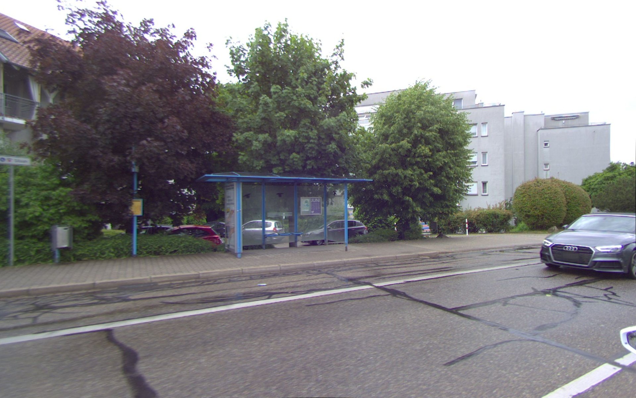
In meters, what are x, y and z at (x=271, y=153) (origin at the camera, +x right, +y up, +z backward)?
(-1.64, 1.55, -11.00)

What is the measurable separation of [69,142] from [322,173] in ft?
24.8

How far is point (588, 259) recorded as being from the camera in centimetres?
766

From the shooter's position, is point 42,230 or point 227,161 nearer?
point 42,230

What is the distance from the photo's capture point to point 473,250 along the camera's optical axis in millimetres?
11569

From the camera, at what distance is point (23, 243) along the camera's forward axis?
324 inches

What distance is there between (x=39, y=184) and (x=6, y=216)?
1126 mm

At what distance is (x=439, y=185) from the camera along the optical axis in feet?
49.2

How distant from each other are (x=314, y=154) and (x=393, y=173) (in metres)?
4.99

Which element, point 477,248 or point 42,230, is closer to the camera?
point 42,230

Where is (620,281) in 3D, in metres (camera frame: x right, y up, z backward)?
(6.02, -1.54, -6.55)

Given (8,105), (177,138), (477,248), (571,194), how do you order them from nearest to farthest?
(177,138), (477,248), (8,105), (571,194)

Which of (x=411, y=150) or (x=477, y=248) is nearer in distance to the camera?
(x=477, y=248)

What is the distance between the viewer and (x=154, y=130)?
9.16 meters

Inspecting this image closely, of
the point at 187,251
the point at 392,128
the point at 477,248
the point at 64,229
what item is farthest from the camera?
the point at 392,128

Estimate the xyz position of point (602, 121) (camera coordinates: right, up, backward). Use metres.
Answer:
(33.53, 9.06, -38.73)

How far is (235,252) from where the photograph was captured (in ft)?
32.2

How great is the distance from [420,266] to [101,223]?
29.6ft

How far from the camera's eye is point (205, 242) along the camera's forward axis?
1110cm

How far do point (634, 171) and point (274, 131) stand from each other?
26.2 m

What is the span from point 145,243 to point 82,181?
231 centimetres

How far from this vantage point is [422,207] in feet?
49.7

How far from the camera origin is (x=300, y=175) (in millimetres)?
10243
